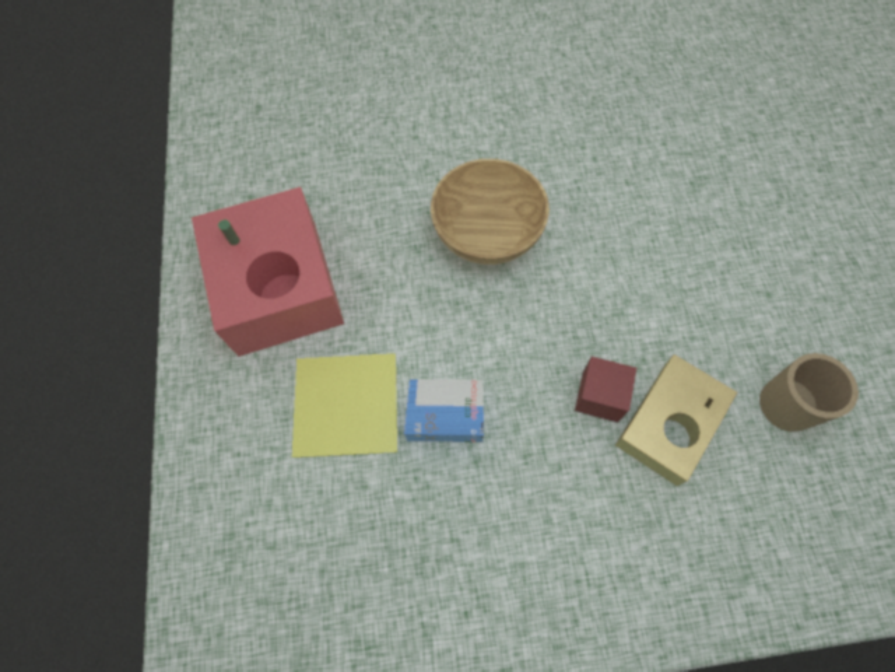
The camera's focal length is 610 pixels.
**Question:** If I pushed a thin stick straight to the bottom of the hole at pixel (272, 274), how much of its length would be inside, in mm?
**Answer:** 38

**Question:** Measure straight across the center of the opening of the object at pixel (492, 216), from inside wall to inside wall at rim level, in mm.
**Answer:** 91

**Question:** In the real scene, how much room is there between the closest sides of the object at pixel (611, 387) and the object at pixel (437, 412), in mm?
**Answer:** 70

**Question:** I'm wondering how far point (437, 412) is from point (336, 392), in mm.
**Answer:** 82

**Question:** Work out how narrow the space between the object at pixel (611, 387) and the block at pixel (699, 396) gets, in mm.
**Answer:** 6

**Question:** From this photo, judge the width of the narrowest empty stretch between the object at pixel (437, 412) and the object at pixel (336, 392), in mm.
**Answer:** 7

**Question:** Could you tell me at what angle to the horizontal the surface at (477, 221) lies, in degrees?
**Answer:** 0

